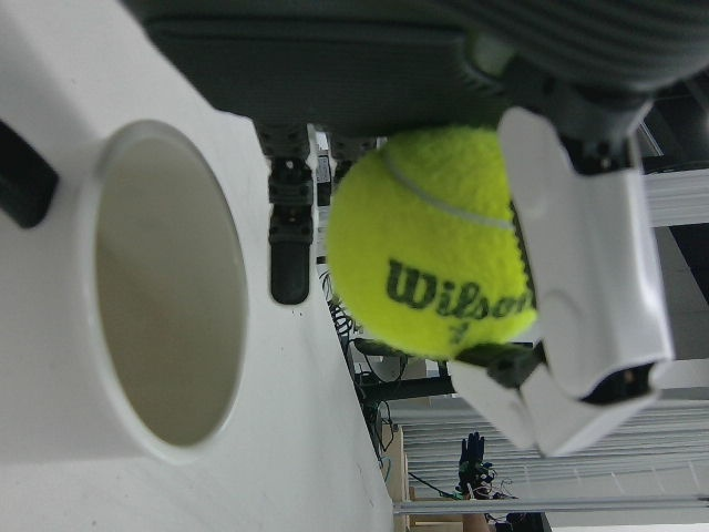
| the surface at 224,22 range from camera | 0.07 metres |
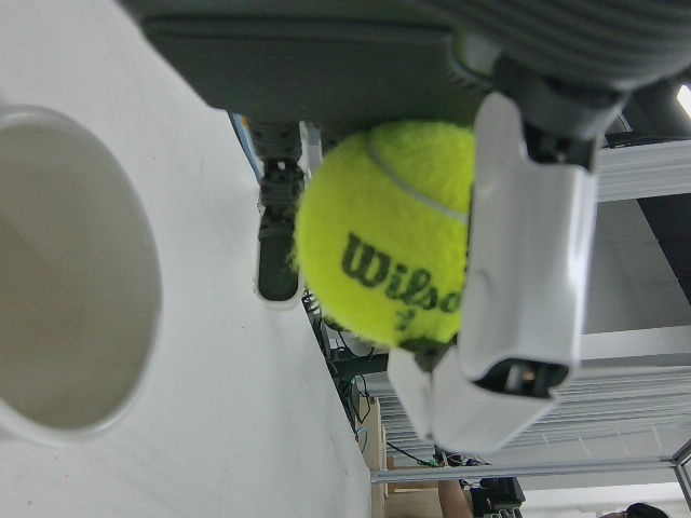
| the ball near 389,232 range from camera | 0.10 metres |
